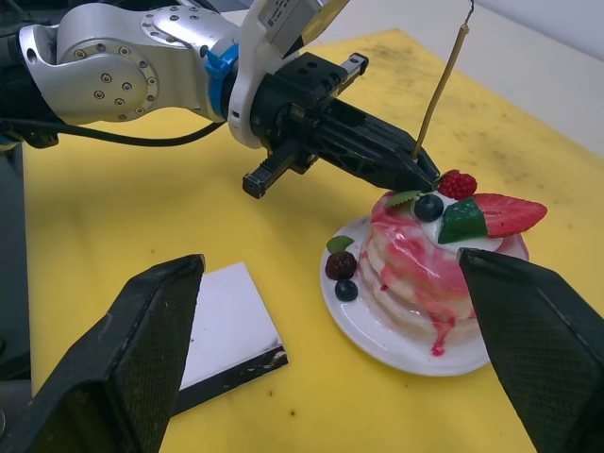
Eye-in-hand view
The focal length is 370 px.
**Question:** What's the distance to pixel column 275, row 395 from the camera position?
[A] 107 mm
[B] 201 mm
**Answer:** B

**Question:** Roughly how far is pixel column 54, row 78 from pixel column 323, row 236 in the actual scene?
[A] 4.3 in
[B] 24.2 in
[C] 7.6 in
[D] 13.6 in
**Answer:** C

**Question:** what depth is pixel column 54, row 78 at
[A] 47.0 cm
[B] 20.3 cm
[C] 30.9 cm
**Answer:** B

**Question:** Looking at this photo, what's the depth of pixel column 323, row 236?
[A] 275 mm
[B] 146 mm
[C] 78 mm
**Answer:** A

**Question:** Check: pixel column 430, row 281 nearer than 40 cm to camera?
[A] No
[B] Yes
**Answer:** B

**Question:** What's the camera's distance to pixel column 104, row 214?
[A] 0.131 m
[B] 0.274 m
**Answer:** B

